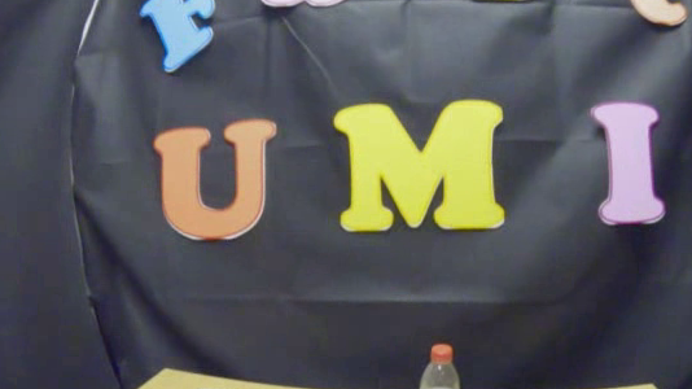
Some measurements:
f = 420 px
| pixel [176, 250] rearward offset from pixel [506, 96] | 136 millimeters |
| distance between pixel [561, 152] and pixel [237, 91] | 728 millimeters |
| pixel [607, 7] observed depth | 728 millimeters |
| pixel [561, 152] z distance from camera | 782 millimeters |
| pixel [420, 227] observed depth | 862 millimeters |
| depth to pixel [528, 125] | 797 millimeters |
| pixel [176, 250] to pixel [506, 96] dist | 840 millimeters |
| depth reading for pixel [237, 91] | 924 millimeters |
